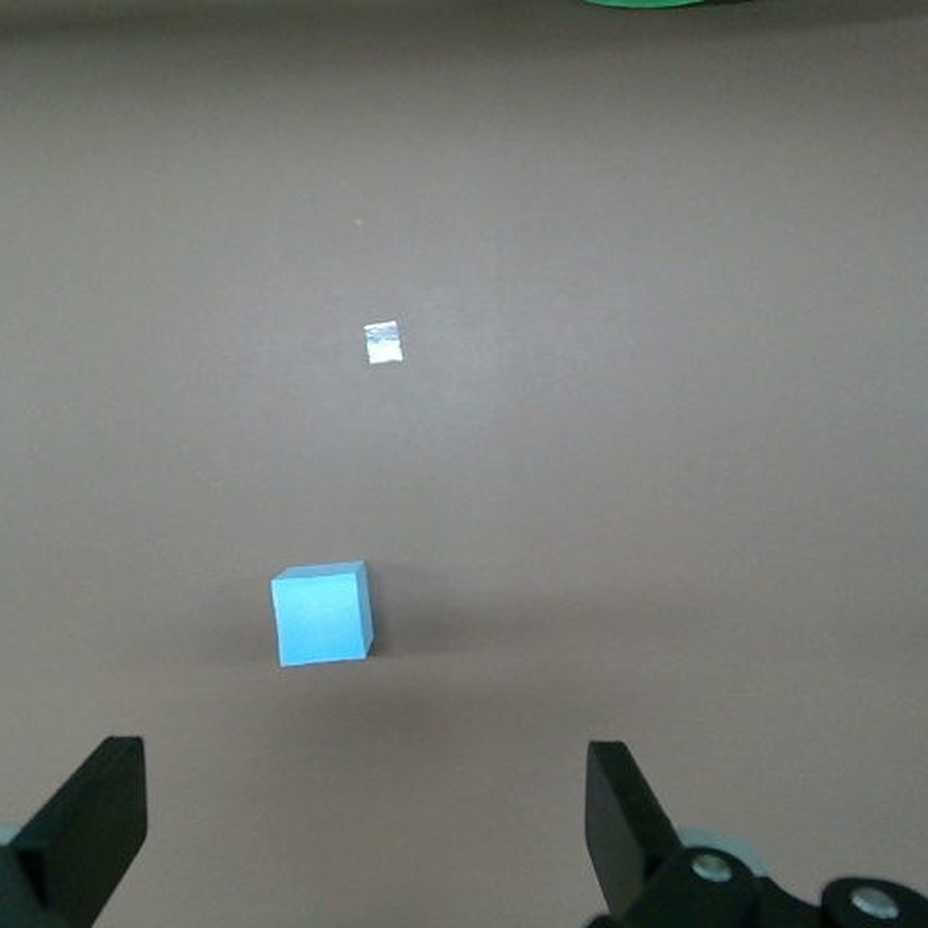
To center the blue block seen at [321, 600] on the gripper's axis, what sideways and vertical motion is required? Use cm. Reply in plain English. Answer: The alignment correction needed for the blue block seen at [321, 600] in the tool frame is 5.5 centimetres to the left and 5.6 centimetres down.
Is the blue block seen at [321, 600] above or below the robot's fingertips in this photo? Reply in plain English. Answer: In the photo, the blue block seen at [321, 600] is above the robot's fingertips.
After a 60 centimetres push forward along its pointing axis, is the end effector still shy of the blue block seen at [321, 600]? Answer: Nope.
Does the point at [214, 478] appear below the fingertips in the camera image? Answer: Nope.
